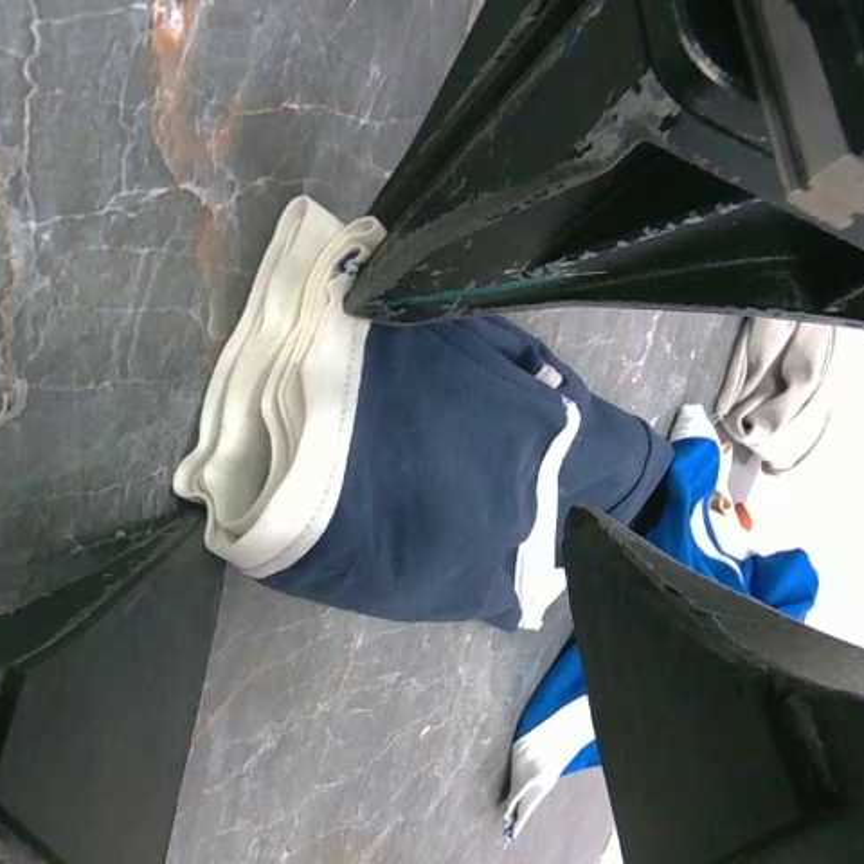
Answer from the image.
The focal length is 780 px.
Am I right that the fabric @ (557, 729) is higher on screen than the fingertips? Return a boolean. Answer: False.
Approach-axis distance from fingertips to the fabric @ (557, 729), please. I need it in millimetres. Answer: 37 millimetres ahead.
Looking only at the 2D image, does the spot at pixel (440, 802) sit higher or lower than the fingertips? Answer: The spot at pixel (440, 802) is lower in the 2D image.
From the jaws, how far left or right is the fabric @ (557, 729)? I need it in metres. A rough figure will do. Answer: Maybe 0.07 metres right.
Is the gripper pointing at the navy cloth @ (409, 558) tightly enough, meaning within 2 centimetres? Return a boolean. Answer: False
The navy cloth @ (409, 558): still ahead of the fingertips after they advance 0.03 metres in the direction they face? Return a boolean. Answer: False
